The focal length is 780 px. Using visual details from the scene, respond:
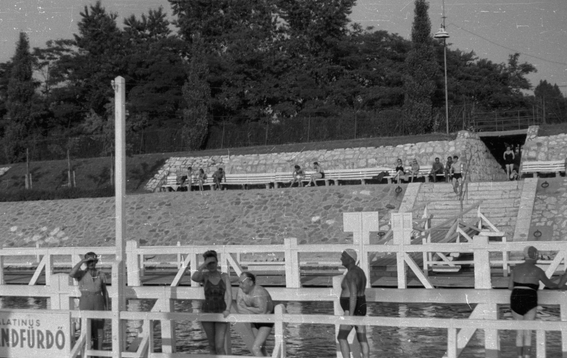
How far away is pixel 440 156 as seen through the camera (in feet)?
105

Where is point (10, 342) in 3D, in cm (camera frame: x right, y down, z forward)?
(-309, 184, 878)

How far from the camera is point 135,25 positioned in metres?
45.8

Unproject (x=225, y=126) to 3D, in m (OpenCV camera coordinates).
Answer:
(-3.20, -2.89, 42.86)

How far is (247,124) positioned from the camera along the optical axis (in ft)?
141

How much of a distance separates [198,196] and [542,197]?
1257 centimetres

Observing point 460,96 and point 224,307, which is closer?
point 224,307

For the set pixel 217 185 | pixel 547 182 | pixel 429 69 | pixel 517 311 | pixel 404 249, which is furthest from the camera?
pixel 429 69

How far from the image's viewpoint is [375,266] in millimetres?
18482

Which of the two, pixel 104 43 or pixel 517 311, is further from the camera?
pixel 104 43

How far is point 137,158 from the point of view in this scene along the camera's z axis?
130 feet

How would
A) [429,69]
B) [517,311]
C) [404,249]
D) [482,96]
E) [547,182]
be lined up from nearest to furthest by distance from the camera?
[517,311], [404,249], [547,182], [429,69], [482,96]

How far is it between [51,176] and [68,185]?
1927mm

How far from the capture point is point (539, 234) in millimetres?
22291

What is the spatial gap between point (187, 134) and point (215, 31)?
8.05 m

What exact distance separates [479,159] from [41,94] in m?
26.4

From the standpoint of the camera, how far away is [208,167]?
3675cm

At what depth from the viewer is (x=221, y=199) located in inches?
1148

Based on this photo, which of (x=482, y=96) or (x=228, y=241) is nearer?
(x=228, y=241)

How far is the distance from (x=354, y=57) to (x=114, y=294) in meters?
37.7

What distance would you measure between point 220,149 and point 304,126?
4738mm

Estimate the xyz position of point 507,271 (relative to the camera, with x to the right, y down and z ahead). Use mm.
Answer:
(4723, 1945, 16456)

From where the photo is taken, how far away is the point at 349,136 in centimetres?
3988
